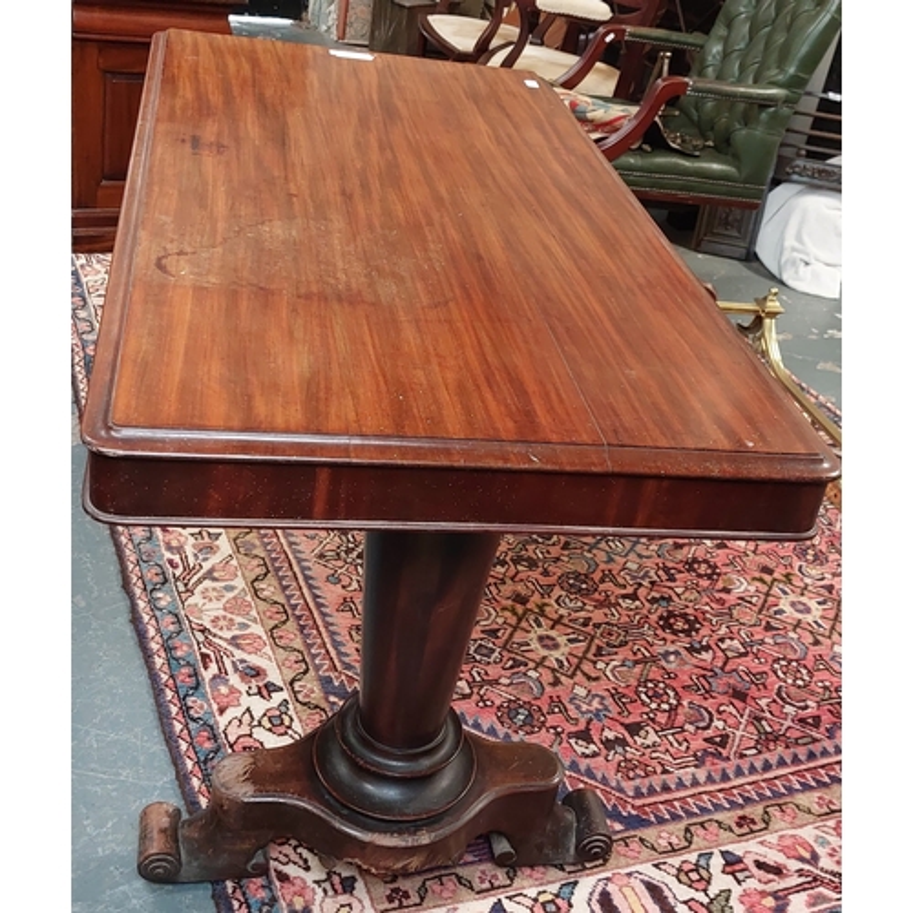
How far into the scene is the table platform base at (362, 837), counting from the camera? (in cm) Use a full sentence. The table platform base at (362, 837) appears at a camera distance of 203.0cm.
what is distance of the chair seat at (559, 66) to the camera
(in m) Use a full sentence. The depth of the chair seat at (559, 66) is 4.455m.
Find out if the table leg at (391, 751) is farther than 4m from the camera no
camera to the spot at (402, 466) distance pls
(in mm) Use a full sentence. Relative to the camera, the spot at (402, 466) sits at a depth of 1544mm.
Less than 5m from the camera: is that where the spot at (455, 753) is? yes
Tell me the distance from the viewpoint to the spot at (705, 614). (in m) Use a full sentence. Relative to the camera, the spot at (705, 614) sits at a depth of 2.717m.
